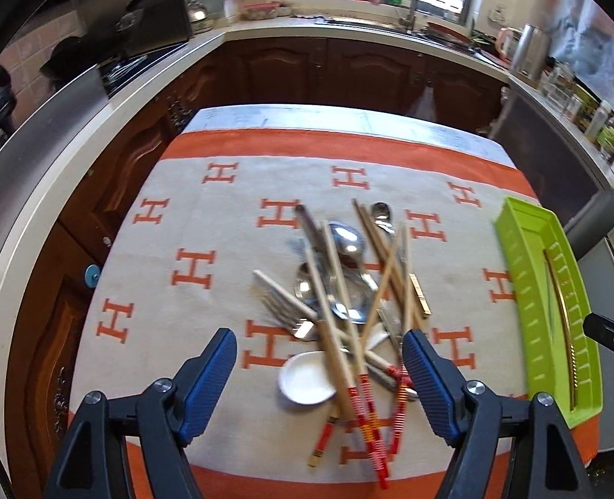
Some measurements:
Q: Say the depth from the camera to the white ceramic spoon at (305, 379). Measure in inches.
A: 7.3 inches
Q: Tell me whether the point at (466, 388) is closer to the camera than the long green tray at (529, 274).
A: Yes
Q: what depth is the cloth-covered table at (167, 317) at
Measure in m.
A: 0.226 metres
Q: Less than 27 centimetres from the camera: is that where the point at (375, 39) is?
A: No
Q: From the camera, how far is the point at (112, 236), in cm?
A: 37.3 centimetres
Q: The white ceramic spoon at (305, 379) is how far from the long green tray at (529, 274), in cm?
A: 26.4 centimetres
